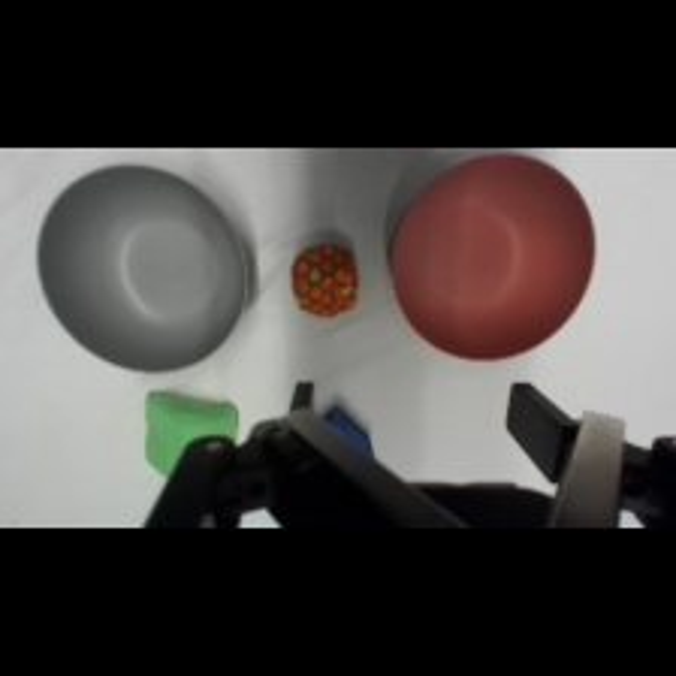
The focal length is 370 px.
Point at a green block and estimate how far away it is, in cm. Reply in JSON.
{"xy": [188, 424], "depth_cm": 36.3}
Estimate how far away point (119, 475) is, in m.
0.422
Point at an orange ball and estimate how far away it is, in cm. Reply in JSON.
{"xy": [324, 279], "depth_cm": 31.8}
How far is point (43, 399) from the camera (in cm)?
39.7
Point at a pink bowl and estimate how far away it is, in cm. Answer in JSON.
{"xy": [490, 255], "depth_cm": 36.5}
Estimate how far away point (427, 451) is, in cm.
42.4
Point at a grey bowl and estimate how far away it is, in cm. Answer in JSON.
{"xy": [140, 267], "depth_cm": 36.3}
